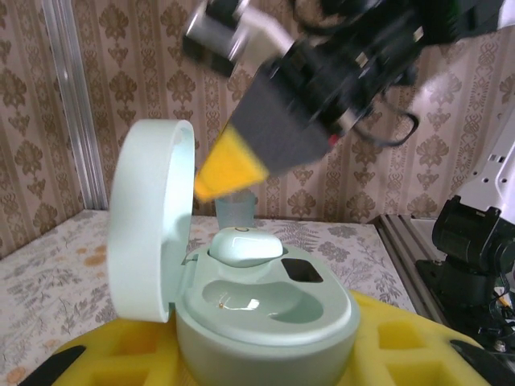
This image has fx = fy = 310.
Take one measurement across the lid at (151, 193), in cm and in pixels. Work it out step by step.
True size ≈ 3.9 cm
Edge pixels: (139, 319), (159, 119)
Size in the image = √((159 - 139)² + (319 - 119)²) = 201 px
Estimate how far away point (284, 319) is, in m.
0.065
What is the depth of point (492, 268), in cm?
38.6
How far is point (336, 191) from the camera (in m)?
0.746
